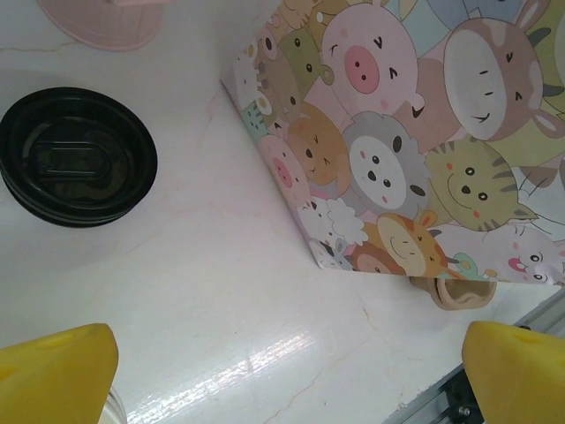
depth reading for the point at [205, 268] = 29.6 cm.
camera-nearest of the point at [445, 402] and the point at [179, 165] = The point at [179, 165].
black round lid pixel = [78, 159]
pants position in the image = Can't see any pants.
